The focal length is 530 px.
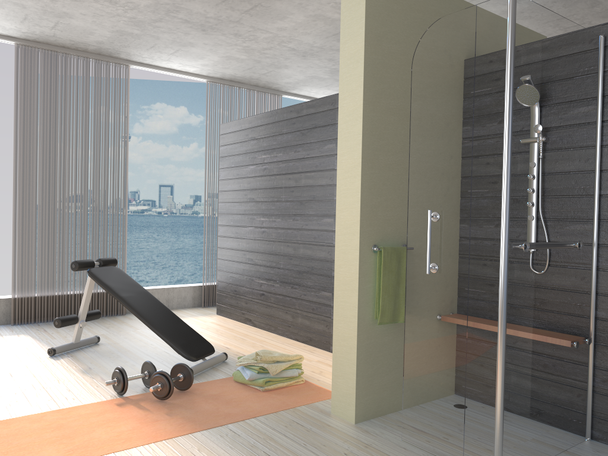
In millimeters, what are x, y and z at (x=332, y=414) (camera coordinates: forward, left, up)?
(2991, -160, -1061)

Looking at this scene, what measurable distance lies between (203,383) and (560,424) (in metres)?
2.13

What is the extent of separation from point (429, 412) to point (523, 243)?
0.91 metres

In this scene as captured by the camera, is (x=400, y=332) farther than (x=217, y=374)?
No

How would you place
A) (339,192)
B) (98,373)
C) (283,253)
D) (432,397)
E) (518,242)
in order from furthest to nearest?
(283,253) > (98,373) > (339,192) > (432,397) > (518,242)

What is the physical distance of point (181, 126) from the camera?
3431 centimetres

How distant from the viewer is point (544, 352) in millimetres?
2397

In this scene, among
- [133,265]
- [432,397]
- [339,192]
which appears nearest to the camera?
[432,397]

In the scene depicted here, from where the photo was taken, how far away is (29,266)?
5187 millimetres

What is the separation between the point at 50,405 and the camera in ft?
9.93

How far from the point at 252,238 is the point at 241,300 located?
2.23ft

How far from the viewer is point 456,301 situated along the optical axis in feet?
7.78

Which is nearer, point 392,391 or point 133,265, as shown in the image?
point 392,391

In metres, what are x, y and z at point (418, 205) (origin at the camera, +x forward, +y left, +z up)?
(2.55, -0.55, 0.11)

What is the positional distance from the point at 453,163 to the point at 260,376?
1.86m

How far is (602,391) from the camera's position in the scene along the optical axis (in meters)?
2.68

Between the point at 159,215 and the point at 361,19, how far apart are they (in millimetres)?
32885

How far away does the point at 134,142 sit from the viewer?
111ft

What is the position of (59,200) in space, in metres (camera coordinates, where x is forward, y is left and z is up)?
(5.34, 2.48, 0.27)

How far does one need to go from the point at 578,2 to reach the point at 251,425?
148 inches

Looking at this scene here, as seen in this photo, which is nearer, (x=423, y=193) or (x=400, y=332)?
(x=423, y=193)

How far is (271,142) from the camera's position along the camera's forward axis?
5095mm

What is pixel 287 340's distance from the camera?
4769 millimetres
